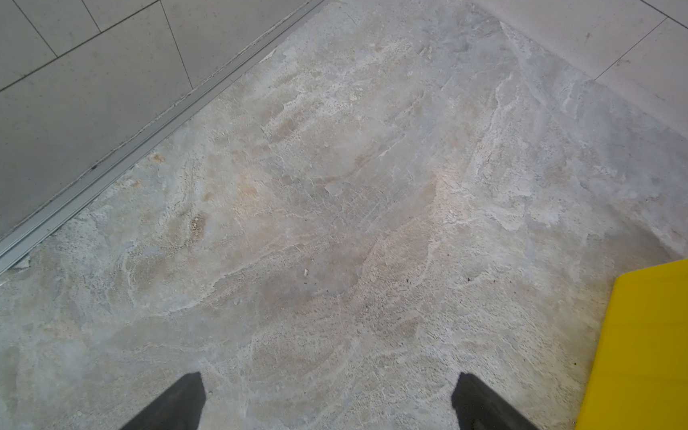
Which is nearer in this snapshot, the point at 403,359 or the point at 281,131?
the point at 403,359

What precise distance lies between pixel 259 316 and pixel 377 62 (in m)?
0.295

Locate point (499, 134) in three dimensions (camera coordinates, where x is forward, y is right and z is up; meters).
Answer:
(0.320, 0.195, 0.093)

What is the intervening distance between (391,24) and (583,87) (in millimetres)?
284

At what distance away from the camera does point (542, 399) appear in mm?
225

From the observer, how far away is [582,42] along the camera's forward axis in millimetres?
380

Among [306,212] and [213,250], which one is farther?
[306,212]

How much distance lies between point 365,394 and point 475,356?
9.9 centimetres

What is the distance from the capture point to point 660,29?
337 mm

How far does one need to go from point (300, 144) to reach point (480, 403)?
24.0 cm

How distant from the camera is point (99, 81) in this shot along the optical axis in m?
0.246

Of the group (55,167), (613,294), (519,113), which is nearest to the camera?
(55,167)

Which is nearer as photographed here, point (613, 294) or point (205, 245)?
point (205, 245)

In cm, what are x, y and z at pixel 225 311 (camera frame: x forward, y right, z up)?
(21.0, -8.3, -6.5)

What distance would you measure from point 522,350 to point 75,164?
0.432m

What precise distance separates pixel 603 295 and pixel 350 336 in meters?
0.260

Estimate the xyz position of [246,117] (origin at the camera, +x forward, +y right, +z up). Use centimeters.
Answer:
(27.6, -8.9, 9.4)

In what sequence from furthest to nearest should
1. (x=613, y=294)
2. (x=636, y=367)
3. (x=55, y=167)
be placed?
1. (x=613, y=294)
2. (x=55, y=167)
3. (x=636, y=367)

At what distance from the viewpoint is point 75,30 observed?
0.216 metres

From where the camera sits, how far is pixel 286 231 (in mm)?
240

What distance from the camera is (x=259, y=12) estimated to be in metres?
0.358

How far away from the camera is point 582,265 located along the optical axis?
0.278m

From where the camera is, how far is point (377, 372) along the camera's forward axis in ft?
0.700
